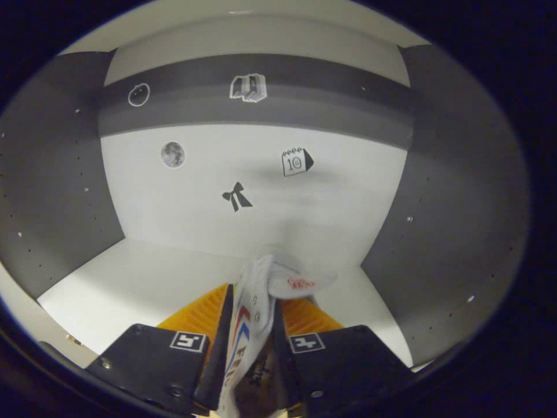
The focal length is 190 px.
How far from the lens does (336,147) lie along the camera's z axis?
0.707 feet

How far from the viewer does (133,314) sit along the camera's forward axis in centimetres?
13.6

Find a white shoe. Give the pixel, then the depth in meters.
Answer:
(249, 325), 0.101 meters

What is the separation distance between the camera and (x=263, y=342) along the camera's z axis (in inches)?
3.14

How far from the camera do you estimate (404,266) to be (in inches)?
7.94

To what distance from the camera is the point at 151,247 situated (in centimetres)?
29.4

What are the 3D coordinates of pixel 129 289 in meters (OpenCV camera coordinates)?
(-0.206, 0.131, 0.174)

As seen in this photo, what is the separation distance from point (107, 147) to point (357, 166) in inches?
15.58

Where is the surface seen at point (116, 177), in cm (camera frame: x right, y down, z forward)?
(-27.7, -6.6, 22.4)

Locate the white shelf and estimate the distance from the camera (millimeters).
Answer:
[140, 284], 192 millimeters

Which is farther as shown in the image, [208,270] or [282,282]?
[208,270]

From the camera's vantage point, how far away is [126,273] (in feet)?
0.665

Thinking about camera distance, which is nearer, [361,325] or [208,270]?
[361,325]

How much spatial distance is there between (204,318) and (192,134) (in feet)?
0.757

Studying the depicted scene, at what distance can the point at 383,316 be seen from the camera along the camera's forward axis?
19.0 cm

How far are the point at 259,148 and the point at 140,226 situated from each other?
274 mm

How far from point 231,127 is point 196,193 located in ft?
0.385

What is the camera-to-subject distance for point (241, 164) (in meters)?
0.227

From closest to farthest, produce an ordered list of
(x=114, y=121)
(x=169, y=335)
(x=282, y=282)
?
(x=169, y=335) < (x=282, y=282) < (x=114, y=121)
